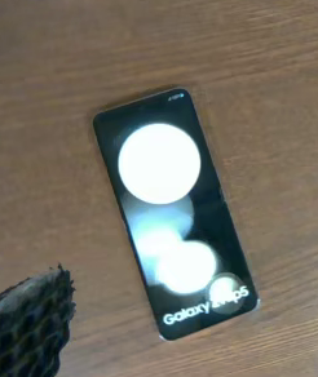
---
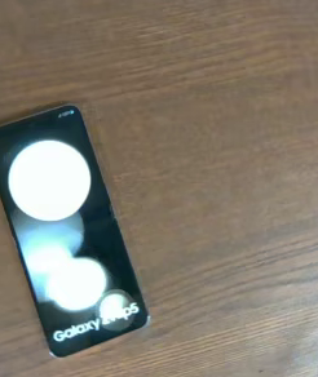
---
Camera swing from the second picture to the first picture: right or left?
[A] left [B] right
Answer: [A]
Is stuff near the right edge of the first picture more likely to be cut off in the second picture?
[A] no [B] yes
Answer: [A]
